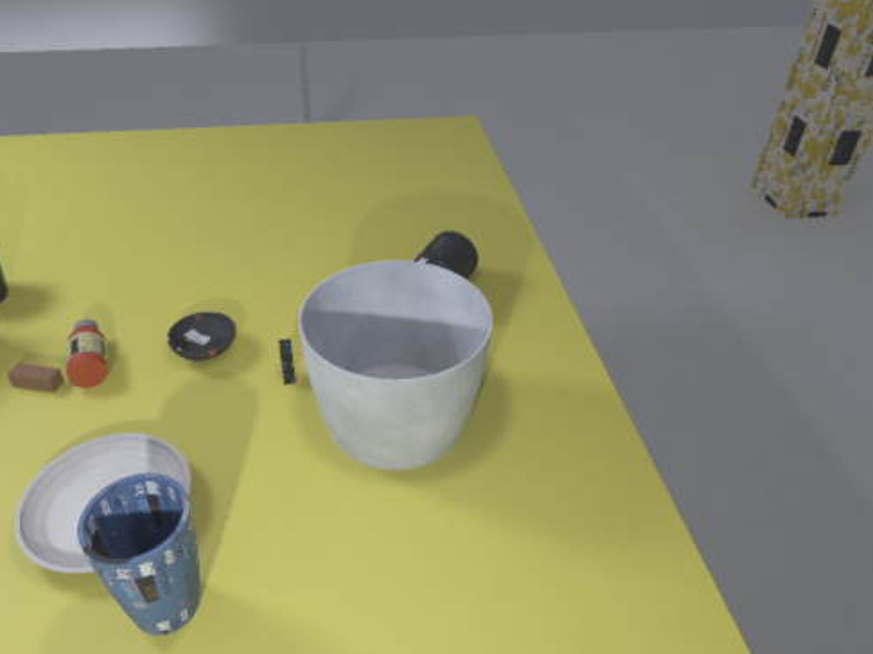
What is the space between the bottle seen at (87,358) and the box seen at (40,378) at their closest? Roughly 1 cm
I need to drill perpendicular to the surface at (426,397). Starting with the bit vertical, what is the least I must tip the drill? Roughly 87 deg
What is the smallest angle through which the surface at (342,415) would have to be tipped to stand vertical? Roughly 8 deg
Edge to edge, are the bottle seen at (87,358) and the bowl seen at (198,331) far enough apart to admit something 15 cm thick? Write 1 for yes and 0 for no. 0
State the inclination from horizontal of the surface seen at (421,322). Roughly 82 deg
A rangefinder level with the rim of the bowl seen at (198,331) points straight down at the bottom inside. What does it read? Roughly 2 cm
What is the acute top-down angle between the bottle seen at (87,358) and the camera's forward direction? Roughly 25 deg
